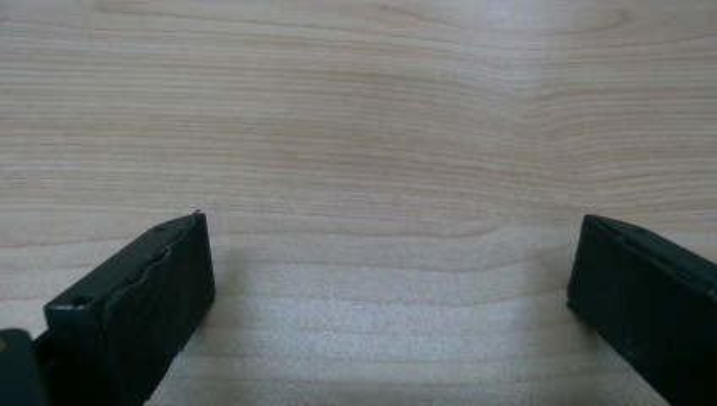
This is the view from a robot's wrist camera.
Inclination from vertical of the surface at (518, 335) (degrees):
90
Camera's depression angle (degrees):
64
